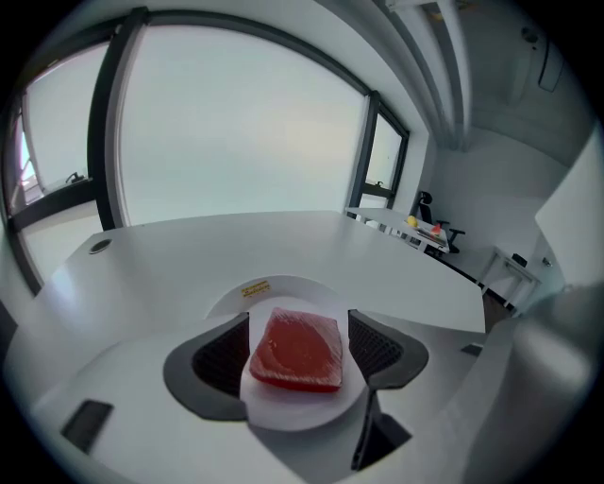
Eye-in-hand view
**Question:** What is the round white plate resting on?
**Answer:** a white table

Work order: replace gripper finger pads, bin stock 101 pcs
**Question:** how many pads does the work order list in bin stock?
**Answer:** 101 pcs

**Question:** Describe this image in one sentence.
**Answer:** A fisheye view of a gripper's two black fingers on either side of a dark red block on a white plate, on a white table by large frosted windows.

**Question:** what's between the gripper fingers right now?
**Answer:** a dark red block

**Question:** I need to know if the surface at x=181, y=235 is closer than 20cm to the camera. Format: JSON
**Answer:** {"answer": false}

